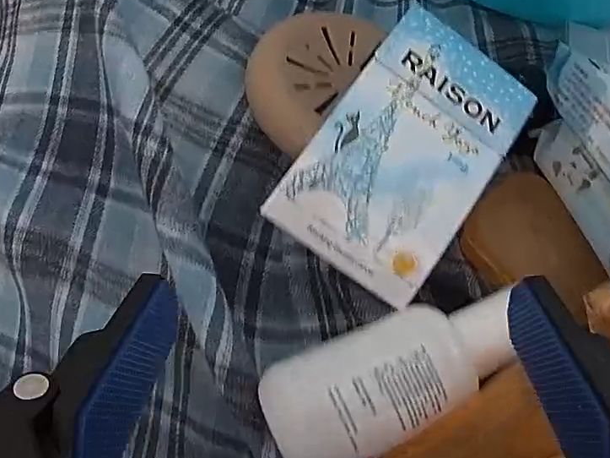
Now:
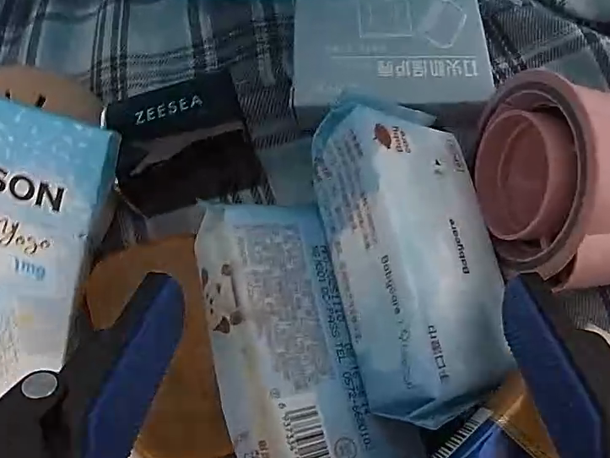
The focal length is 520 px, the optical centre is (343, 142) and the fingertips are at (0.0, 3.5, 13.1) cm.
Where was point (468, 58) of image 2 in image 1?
out of view
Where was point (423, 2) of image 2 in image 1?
out of view
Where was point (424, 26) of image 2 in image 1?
out of view
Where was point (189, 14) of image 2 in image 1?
[474, 21]
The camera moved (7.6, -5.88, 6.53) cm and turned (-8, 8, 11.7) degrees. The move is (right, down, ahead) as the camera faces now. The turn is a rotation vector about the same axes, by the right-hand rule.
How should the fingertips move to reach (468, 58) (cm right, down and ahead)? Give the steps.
Same point in image 1: out of view, so can't triangulate
Depth by eye ≈ 16.2 cm
Right of the camera = (x - centre x) × depth / focal length = (468 - 343) × 16.2 / 520 = 3.9 cm
Down from the camera = (y - centre y) × depth / focal length = (58 - 142) × 16.2 / 520 = -2.6 cm
Offset = (right, down, depth) - fingertips = (3.9, -2.6, 16.2) - (0.0, 3.5, 13.1) = (3.9, -6.1, 3.1) cm
Is that point where the fingertips would close? no
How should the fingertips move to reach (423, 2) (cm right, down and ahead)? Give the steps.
Same point in image 1: out of view, so can't triangulate
Depth by eye ≈ 17.0 cm
Right of the camera ≈ 2.7 cm
Down from the camera ≈ -4.8 cm
Offset = (right, down, depth) - fingertips = (2.7, -4.8, 17.0) - (0.0, 3.5, 13.1) = (2.7, -8.3, 3.9) cm
Is that point where the fingertips would close? no
